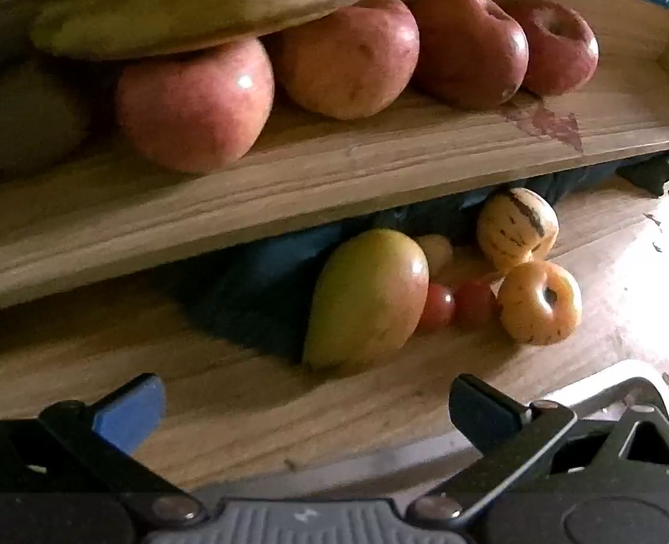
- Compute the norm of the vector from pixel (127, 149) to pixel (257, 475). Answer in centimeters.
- 15.6 centimeters
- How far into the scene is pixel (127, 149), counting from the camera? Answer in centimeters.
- 17.6 centimeters
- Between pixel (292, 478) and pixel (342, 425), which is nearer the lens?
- pixel (292, 478)
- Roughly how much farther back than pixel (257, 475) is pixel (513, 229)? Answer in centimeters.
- 4.5 centimeters
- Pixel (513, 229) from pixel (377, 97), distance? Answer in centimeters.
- 10.5 centimeters
